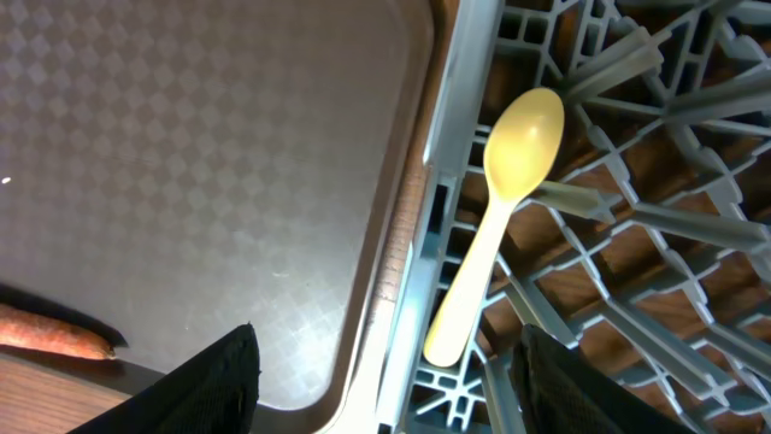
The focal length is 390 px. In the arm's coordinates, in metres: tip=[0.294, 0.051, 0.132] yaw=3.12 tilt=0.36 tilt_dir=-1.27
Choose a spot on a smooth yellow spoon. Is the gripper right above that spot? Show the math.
Smooth yellow spoon: pixel (523, 142)
Going straight down, the gripper lands at: (396, 303)
Error right in the image ≈ 0.053 m
Error up in the image ≈ 0.061 m
Image right, in the arm's axes = (cos(yaw), sin(yaw)) = (cos(3.12), sin(3.12)) = (-1.000, 0.022)
Image up, in the arm's axes = (-sin(yaw), cos(yaw)) = (-0.022, -1.000)
Move = error right * image right + error up * image up = 0.053 * (-1.000, 0.022) + 0.061 * (-0.022, -1.000) = (-0.054, -0.060) m
New position = tip + move = (0.294, 0.051) + (-0.054, -0.060) = (0.240, -0.009) m
Length of the move = sqrt((-0.054)^2 + (-0.060)^2) = 0.081 m
Lined up (within 0.02 m)? 0.081 >= 0.02, so no
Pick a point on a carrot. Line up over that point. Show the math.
Carrot: pixel (33, 332)
Going straight down, the gripper lands at: (396, 303)
Error right in the image ≈ -0.250 m
Error up in the image ≈ -0.057 m
Image right, in the arm's axes = (cos(yaw), sin(yaw)) = (cos(3.12), sin(3.12)) = (-1.000, 0.022)
Image up, in the arm's axes = (-sin(yaw), cos(yaw)) = (-0.022, -1.000)
Move = error right * image right + error up * image up = -0.250 * (-1.000, 0.022) + (-0.057) * (-0.022, -1.000) = (0.251, 0.052) m
New position = tip + move = (0.294, 0.051) + (0.251, 0.052) = (0.545, 0.103) m
Length of the move = sqrt(0.251^2 + 0.052^2) = 0.256 m
Already lined up (within 0.02 m)? 0.256 >= 0.02, so no
